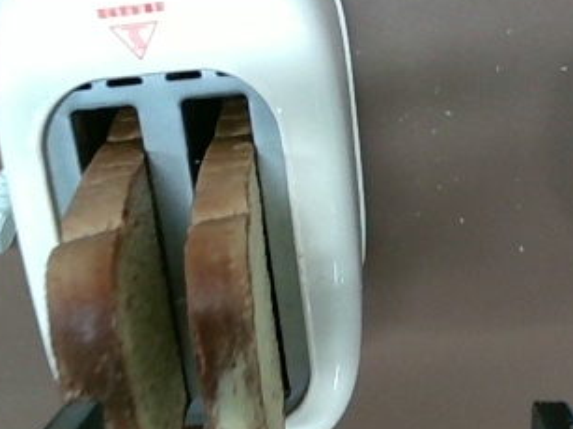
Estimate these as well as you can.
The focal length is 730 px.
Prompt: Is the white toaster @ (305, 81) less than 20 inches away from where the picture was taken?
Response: Yes

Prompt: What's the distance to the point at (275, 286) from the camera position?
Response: 11.5 inches

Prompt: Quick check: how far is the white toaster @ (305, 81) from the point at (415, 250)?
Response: 8.4 inches

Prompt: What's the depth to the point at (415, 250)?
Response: 17.8 inches

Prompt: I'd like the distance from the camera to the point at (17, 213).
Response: 11.4 inches

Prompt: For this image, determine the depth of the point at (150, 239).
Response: 10.8 inches

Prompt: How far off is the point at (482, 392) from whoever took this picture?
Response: 18.9 inches

